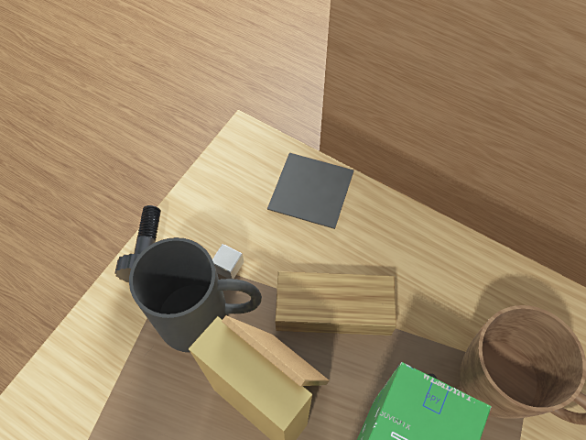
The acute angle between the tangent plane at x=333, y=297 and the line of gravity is 90°.
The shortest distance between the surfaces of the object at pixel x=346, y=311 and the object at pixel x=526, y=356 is 6.7 cm.
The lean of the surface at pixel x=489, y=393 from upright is 2°.
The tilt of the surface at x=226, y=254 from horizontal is 0°.
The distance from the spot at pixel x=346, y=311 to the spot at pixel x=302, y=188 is 16.3 cm.
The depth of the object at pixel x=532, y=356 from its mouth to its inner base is 8.2 cm.
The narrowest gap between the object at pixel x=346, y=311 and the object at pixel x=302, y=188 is 6.6 cm.
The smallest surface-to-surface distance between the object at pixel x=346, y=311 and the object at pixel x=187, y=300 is 1.8 cm.
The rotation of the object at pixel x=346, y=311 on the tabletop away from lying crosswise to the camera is 2°.
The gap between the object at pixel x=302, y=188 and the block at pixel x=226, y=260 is 6.8 cm.
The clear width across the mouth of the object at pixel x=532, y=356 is 8.3 cm.
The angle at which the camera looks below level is 63°.
